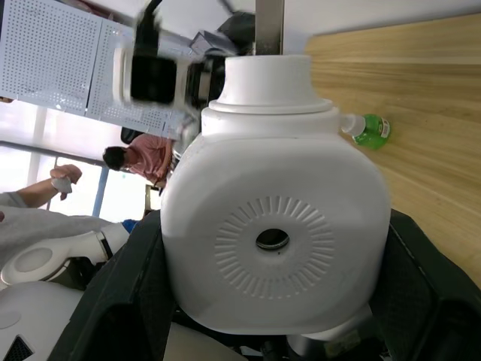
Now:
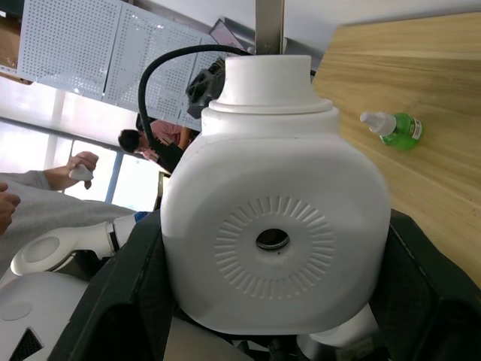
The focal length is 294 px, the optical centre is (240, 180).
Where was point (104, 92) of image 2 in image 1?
[86, 108]
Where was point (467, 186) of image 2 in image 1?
[431, 177]
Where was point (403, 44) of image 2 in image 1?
[369, 51]
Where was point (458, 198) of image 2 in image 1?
[423, 190]
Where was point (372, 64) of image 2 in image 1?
[343, 70]
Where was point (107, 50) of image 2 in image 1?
[89, 65]
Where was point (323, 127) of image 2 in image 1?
on the gripper
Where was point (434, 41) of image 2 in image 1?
[395, 48]
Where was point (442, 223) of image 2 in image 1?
[411, 214]
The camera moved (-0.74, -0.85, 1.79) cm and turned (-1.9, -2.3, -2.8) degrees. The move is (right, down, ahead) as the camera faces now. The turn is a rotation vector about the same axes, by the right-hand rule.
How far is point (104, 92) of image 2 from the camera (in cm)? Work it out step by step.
In image 1: (86, 108)
Lens distortion: small
With the camera's turn undone = (86, 108) rotated by (1.9, 2.3, 2.8) degrees = (103, 92)
Shift in x = 103 − 104 = -1 px, too small to triangulate
Depth by eye ≈ 136.4 cm
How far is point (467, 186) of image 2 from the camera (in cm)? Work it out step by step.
In image 1: (431, 177)
Lens distortion: too large to triangulate
Depth by eye ≈ 30.1 cm
